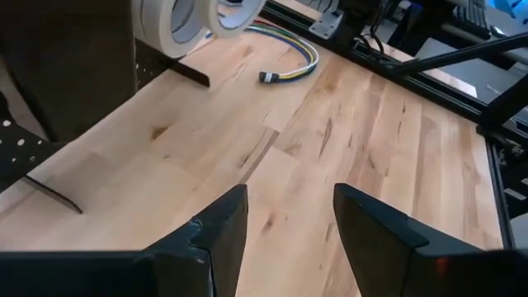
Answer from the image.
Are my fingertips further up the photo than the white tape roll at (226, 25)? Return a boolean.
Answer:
False
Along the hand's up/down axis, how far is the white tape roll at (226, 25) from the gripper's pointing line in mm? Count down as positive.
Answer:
-84
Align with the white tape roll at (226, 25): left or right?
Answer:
left
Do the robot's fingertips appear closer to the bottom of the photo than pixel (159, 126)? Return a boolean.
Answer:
True
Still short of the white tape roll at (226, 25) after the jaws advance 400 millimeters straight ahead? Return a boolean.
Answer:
False
